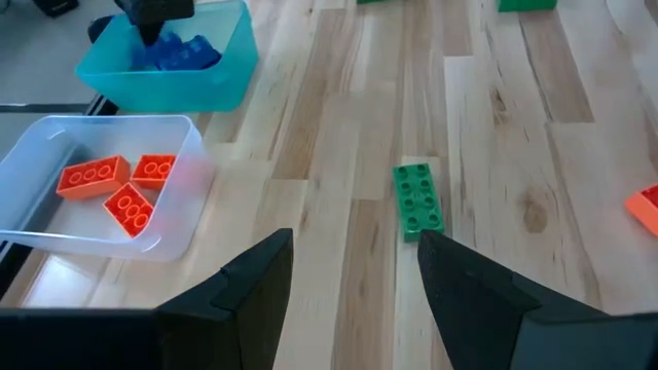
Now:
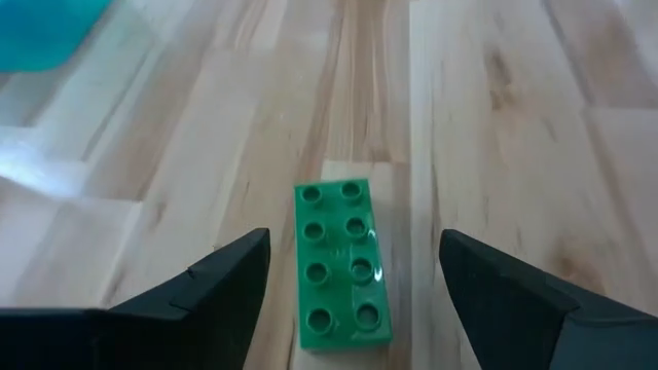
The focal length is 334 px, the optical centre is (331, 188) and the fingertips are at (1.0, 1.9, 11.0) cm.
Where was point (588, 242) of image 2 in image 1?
[541, 191]
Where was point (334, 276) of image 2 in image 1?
[416, 204]
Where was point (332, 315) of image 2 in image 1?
[418, 219]
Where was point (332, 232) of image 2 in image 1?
[414, 186]
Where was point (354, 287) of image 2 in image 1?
[426, 208]
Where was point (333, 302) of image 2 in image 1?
[418, 214]
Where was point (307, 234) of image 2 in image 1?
[402, 187]
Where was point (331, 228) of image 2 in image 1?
[413, 185]
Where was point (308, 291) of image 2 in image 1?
[406, 210]
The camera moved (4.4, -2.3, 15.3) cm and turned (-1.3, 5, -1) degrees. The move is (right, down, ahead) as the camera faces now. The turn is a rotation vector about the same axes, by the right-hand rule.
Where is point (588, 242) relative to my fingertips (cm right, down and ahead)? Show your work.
In image 1: (541, 191)
Lens distortion: small
Corrected for the turn = (541, 191) rotated by (1.3, -5, 1) degrees = (502, 187)
Disparity in x = 502 - 588 = -86 px
Pixels from centre = 502 - 331 = 171 px
Depth = (focal length · move right - pixels from centre · move ahead) / disparity = (334 · 4.4 - 171 · 15.3) / (-86) = (1469.6 - 2616.3) / (-86) = -1146.7 / (-86) = 13.3 cm
Right of the camera ≈ 10.4 cm
Down from the camera ≈ 2.2 cm
Offset = (right, down, depth) - fingertips = (10.4, 2.2, 13.3) - (1.0, 1.9, 11.0) = (9.4, 0.3, 2.3) cm
Is that point where the fingertips would close? no
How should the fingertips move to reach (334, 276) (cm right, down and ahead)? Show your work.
In image 1: (416, 204)
Lens distortion: small
Corrected for the turn = (416, 204) rotated by (1.3, -5, 1) degrees = (385, 197)
Disparity in y = 197 - 276 = -79 px
Pixels from centre = 197 - 188 = 9 px
Depth = (focal length · move down - pixels from centre · move ahead) / disparity = (334 · (-2.3) - 9 · 15.3) / (-79) = (-768.2 - 137.7) / (-79) = -905.9 / (-79) = 11.5 cm
Right of the camera = (x - centre x) · depth / focal length = (334 - 331) · 11.5 / 334 = 0.1 cm
Down from the camera = (y - centre y) · depth / focal length = (276 - 188) · 11.5 / 334 = 3.0 cm
Offset = (right, down, depth) - fingertips = (0.1, 3.0, 11.5) - (1.0, 1.9, 11.0) = (-0.9, 1.1, 0.5) cm
Is that point where the fingertips would close? maybe
